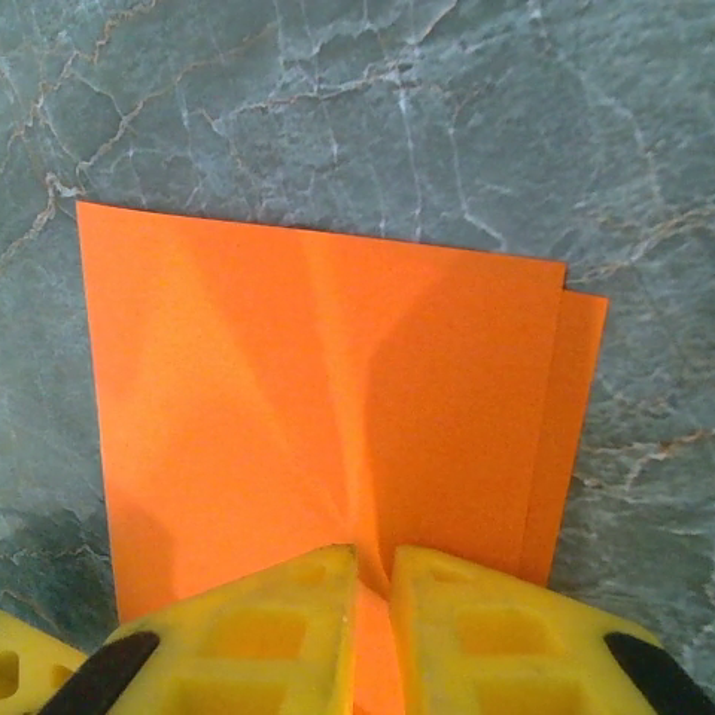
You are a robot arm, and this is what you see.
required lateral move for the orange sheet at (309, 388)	left
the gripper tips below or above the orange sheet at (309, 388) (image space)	below
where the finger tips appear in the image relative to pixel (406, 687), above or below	above
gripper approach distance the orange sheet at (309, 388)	0.012 m
